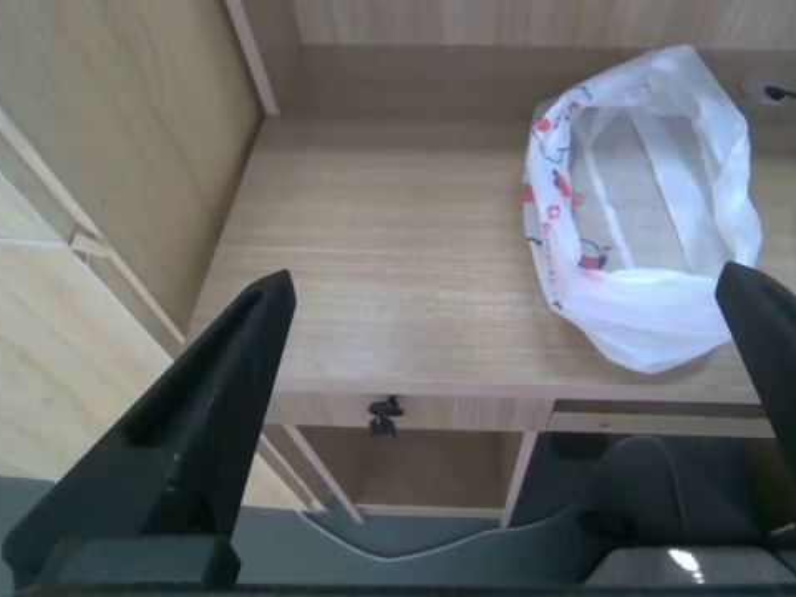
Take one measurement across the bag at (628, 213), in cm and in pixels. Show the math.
Actual size: about 19.5 cm
Edges: (524, 227), (749, 198)
Apparent size = sqrt((749 - 524)^2 + (227 - 198)^2) = 227 px
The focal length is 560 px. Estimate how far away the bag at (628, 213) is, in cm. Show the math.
Depth = focal length * actual size / apparent size = 560 * 19.5 / 227 = 48.1 cm
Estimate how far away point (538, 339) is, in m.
0.455
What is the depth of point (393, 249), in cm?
50.8
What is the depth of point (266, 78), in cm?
57.9
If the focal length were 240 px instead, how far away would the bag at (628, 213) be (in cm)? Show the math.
Depth = focal length * actual size / apparent size = 240 * 19.5 / 227 = 20.6 cm
